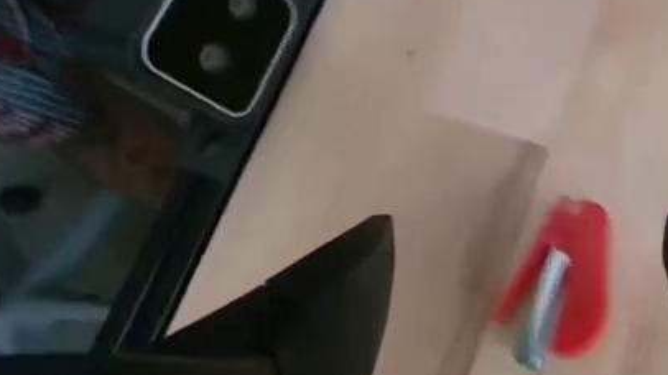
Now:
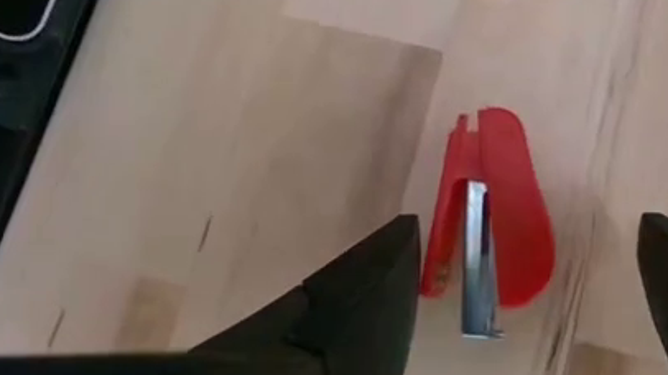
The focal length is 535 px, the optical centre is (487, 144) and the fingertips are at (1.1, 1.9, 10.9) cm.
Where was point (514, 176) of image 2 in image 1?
[592, 254]
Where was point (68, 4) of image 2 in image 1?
[269, 89]
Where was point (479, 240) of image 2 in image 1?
[550, 297]
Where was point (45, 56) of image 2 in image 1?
[247, 126]
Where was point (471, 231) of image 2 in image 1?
[545, 288]
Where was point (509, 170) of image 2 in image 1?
[589, 248]
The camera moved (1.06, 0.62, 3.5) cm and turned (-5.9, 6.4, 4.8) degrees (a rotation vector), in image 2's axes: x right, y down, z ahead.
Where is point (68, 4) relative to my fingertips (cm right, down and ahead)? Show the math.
In image 1: (269, 89)
Lens distortion: small
Without the rotation = (269, 89) rotated by (5.9, -6.4, -4.8) degrees = (185, 50)
Parallax in x = 185 - 68 = 117 px
Pixels from centre = 185 - 487 = -302 px
Depth = (focal length × move right - pixels from centre × move ahead) / parallax = (535 × 1.06 - (-302) × 3.5) / 117 = (567.1 - (-1057)) / 117 = 1624.1 / 117 = 13.9 cm
Right of the camera ≈ -11.1 cm
Down from the camera ≈ -3.7 cm
Offset = (right, down, depth) - fingertips = (-11.1, -3.7, 13.9) - (1.1, 1.9, 10.9) = (-12.2, -5.6, 3.0) cm
Is that point where the fingertips would close? no
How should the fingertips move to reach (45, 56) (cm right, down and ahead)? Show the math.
In image 1: (247, 126)
Lens distortion: small
Without the rotation = (247, 126) rotated by (5.9, -6.4, -4.8) degrees = (166, 92)
Parallax in x = 166 - 45 = 121 px
Pixels from centre = 166 - 487 = -321 px
Depth = (focal length × move right - pixels from centre × move ahead) / parallax = (535 × 1.06 - (-321) × 3.5) / 121 = (567.1 - (-1123.5)) / 121 = 1690.6 / 121 = 14.0 cm
Right of the camera = (x - centre x) × depth / focal length = (45 - 487) × 14.0 / 535 = -11.6 cm
Down from the camera = (y - centre y) × depth / focal length = (56 - 144) × 14.0 / 535 = -2.3 cm
Offset = (right, down, depth) - fingertips = (-11.6, -2.3, 14.0) - (1.1, 1.9, 10.9) = (-12.7, -4.2, 3.1) cm
Is that point where the fingertips would close? no
